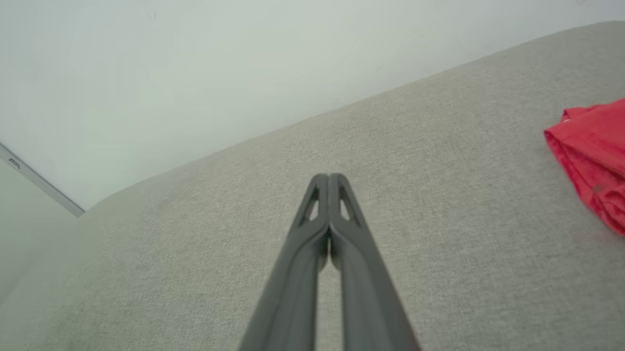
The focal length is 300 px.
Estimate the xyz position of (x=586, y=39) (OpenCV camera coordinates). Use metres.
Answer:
(0.347, -0.171, 0.333)

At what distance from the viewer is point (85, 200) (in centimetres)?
101.6

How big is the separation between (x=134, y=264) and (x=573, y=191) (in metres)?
0.47

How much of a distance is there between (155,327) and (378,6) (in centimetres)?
58.9

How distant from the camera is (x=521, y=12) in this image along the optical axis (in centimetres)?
49.7

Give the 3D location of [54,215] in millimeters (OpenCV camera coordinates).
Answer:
(-883, 138, 1014)

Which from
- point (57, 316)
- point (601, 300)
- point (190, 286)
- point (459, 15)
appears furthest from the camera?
point (459, 15)

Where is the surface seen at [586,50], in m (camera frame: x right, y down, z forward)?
(0.324, -0.149, 0.314)

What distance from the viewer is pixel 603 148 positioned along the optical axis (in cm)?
18.9

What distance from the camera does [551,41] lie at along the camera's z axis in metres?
0.37

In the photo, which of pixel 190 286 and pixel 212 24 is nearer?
pixel 190 286

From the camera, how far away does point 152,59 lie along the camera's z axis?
2.131 ft

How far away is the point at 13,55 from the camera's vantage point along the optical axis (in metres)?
0.69

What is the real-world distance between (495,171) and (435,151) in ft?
0.20

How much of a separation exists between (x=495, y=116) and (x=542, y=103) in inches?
1.80

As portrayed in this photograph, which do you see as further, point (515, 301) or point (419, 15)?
point (419, 15)

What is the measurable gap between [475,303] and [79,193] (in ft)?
3.94

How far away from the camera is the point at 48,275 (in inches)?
19.35

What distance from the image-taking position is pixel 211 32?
23.46 inches

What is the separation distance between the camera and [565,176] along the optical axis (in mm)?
210

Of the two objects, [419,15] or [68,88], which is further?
[68,88]

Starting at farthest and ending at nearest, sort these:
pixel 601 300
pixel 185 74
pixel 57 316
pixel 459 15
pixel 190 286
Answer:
pixel 185 74, pixel 459 15, pixel 57 316, pixel 190 286, pixel 601 300

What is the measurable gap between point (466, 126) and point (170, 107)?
676mm
